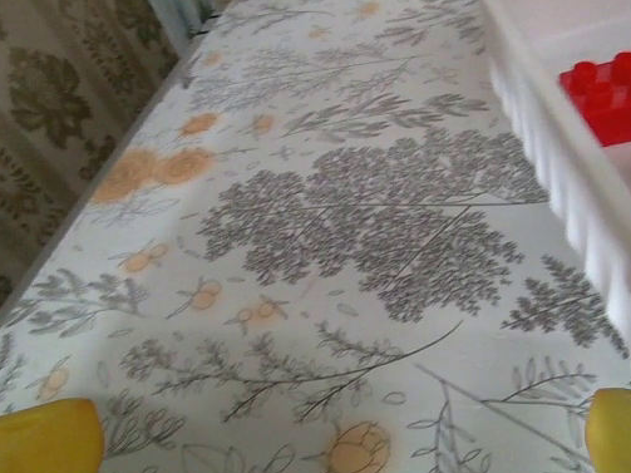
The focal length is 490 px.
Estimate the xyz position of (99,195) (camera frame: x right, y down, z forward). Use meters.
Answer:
(-0.122, -0.023, 0.281)

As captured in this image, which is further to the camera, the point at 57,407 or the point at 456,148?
the point at 456,148

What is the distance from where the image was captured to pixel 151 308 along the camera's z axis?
0.211 meters

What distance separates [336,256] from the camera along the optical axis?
0.201 metres

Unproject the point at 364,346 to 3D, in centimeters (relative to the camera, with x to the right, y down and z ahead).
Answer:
(1.7, 3.9, 17.0)

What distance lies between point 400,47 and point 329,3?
10.1 cm

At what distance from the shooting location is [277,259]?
0.687 feet

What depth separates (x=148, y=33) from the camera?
0.450 meters

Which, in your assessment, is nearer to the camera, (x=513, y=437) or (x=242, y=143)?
(x=513, y=437)

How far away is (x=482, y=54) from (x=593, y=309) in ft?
0.551

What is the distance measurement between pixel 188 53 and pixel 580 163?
14.55 inches

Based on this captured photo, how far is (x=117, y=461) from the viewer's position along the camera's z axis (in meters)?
0.168

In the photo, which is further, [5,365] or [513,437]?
[5,365]

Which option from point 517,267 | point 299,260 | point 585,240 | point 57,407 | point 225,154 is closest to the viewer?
point 57,407

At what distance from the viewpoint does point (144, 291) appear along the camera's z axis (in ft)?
0.717

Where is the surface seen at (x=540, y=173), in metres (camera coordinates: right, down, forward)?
(0.080, -0.022, 0.172)

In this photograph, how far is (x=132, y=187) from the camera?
0.277 metres

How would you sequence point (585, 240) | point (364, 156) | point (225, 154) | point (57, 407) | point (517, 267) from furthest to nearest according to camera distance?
point (225, 154), point (364, 156), point (517, 267), point (585, 240), point (57, 407)

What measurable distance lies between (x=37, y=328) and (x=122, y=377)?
61 mm

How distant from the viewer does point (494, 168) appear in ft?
0.685

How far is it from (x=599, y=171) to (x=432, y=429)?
3.43 inches

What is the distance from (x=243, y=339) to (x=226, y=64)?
228 millimetres

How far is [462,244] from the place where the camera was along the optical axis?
187 mm
